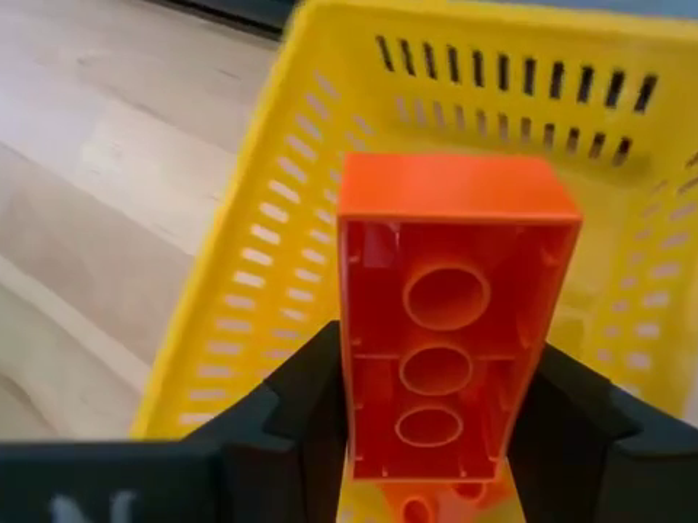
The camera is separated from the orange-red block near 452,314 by 6.8 cm.
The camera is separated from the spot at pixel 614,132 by 12.1 cm.
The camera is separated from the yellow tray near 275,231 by 13.5 cm.
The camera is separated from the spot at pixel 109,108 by 22.2 cm.
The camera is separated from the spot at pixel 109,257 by 20.6 cm.
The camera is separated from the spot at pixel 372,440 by 8.8 cm.
